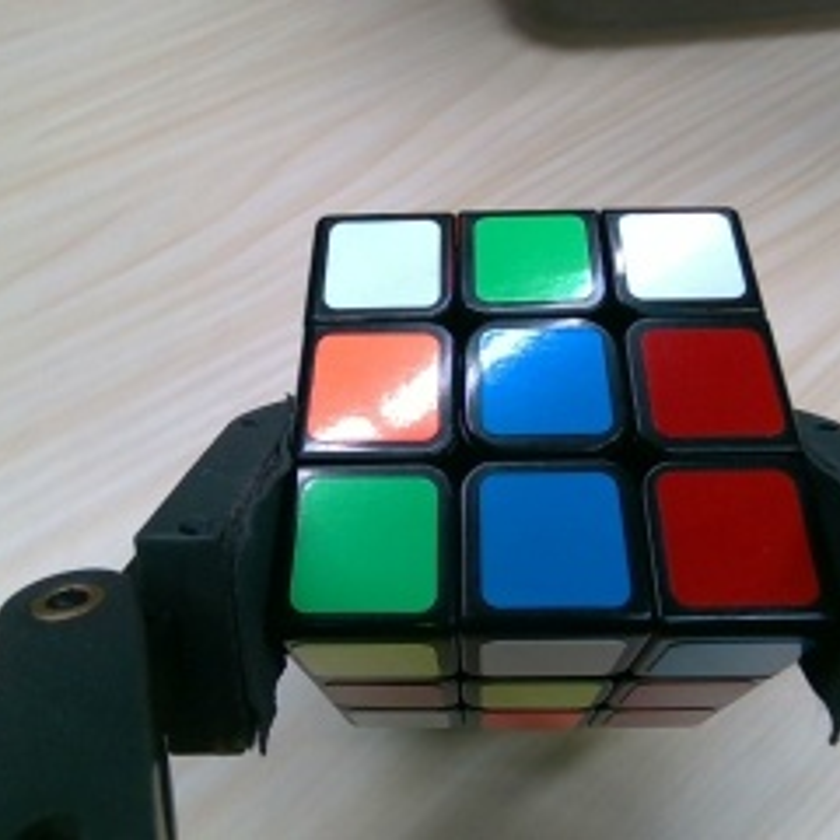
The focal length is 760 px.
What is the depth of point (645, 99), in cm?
24.6
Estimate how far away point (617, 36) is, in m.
0.27
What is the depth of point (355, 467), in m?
0.08
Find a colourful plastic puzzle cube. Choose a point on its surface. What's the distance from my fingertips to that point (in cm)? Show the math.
Where the fingertips would meet: pixel (533, 470), depth ≈ 11.4 cm
Colourful plastic puzzle cube: pixel (554, 575), depth ≈ 6.9 cm
Forward = object depth − fingertip depth = 6.9 − 11.4 = -4.5 cm
Right of the fingertips ≈ -0.2 cm
Down from the fingertips ≈ 0.7 cm
Total distance = √(forward² + right² + down²) = √((-4.5)² + (-0.2)² + 0.7²) = 4.6 cm
